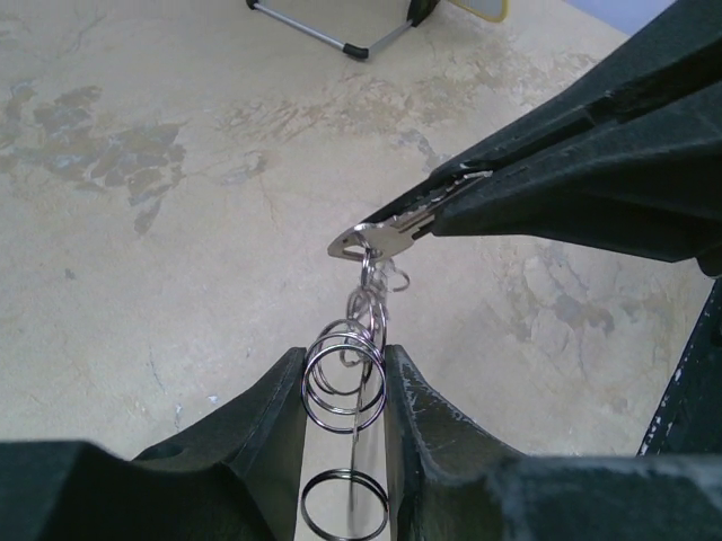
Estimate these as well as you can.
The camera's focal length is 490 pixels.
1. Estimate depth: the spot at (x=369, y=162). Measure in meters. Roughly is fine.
roughly 0.42 meters
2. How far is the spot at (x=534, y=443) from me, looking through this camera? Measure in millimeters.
roughly 309 millimeters
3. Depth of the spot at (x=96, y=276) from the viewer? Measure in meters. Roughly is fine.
roughly 0.34 meters
